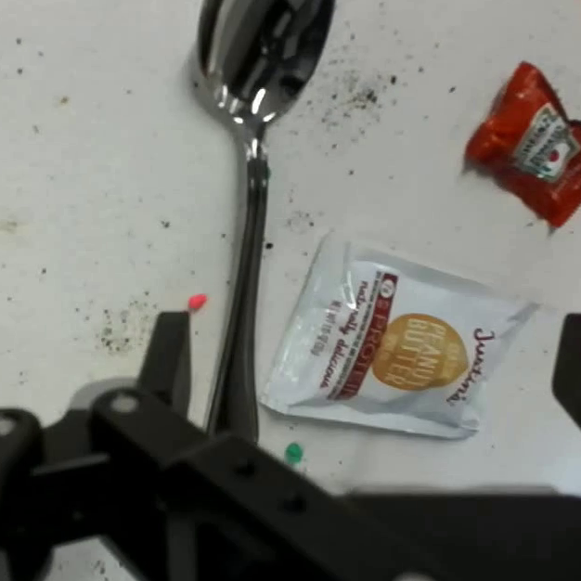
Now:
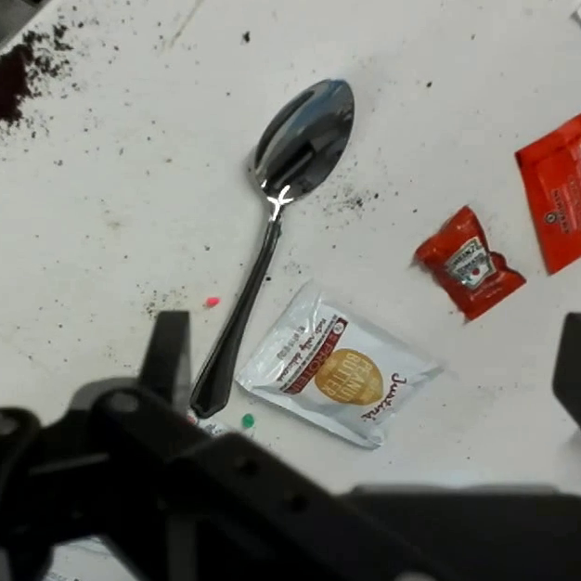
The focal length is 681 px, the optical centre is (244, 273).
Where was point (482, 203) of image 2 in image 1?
[542, 54]
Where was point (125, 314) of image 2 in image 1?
[72, 357]
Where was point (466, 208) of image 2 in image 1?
[524, 65]
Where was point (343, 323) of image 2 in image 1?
[392, 279]
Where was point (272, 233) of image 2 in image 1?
[257, 175]
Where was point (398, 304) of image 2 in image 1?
[458, 233]
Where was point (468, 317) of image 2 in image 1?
[553, 225]
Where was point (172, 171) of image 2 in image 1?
[74, 116]
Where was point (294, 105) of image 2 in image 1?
out of view
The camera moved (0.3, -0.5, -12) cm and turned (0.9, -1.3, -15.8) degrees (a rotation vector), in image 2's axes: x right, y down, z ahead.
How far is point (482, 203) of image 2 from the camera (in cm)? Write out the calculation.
Same point in image 1: (542, 54)
Lens distortion: small
Corrected for the turn = (542, 54) rotated by (-0.9, 1.3, 15.8) degrees = (607, 155)
Parallax in x = 607 - 482 = 125 px
Pixels from centre = 607 - 244 = 363 px
Depth = (focal length * move right - pixels from centre * move ahead) / parallax = (681 * 0.3 - 363 * (-12)) / 125 = (204.3 - (-4356)) / 125 = 4560.3 / 125 = 36.5 cm
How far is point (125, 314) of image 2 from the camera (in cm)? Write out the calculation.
Same point in image 1: (72, 357)
Lens distortion: small
Corrected for the turn = (72, 357) rotated by (-0.9, 1.3, 15.8) degrees = (70, 319)
Parallax in x = 70 - 125 = -55 px
Pixels from centre = 70 - 244 = -174 px
Depth = (focal length * move right - pixels from centre * move ahead) / parallax = (681 * 0.3 - (-174) * (-12)) / (-55) = (204.3 - 2088) / (-55) = -1883.7 / (-55) = 34.2 cm
